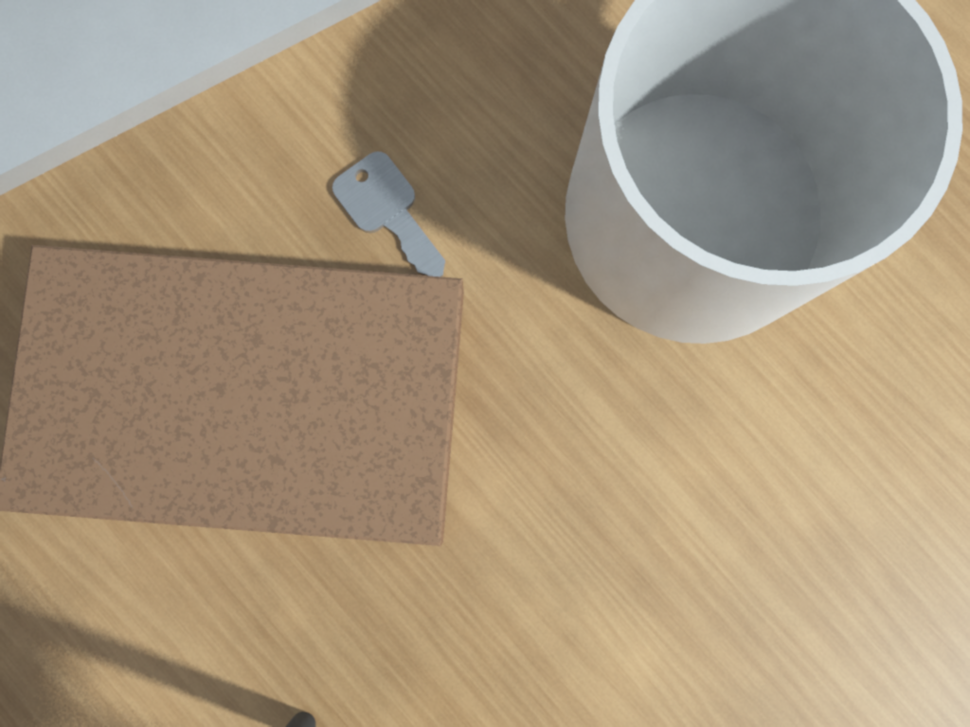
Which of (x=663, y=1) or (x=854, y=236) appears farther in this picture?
(x=854, y=236)

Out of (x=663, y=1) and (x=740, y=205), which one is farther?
(x=740, y=205)

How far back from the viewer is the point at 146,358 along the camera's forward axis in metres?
0.252

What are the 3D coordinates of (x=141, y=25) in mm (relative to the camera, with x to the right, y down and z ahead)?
(-99, -98, 275)

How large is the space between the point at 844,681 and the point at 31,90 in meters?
0.283

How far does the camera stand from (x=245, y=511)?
0.247 m

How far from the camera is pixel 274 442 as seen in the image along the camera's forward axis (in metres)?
0.249

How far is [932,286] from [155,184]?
229 millimetres

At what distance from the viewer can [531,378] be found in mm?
272

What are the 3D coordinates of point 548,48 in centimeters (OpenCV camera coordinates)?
(1.9, -9.5, 28.5)

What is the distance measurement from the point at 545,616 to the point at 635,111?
0.485ft

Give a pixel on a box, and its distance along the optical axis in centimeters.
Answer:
[233, 396], 25.1 centimeters

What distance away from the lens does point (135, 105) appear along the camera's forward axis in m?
0.272

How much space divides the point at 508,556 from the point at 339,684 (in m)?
0.058

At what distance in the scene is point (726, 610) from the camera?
26.4 centimetres

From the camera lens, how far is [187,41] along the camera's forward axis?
27.4cm

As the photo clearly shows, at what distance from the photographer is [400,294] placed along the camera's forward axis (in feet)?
0.834

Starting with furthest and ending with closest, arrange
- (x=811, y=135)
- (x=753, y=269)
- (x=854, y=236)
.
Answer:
(x=811, y=135) > (x=854, y=236) > (x=753, y=269)
